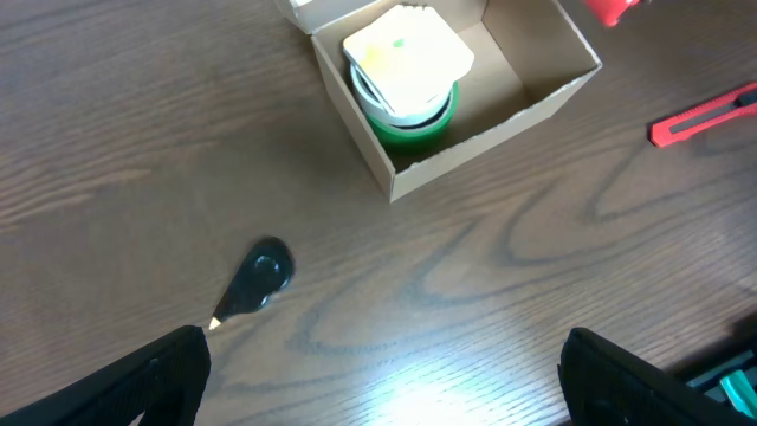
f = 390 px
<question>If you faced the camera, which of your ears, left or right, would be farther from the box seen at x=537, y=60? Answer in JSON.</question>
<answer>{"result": "right"}</answer>
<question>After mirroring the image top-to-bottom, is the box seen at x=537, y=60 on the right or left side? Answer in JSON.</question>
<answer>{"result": "right"}</answer>
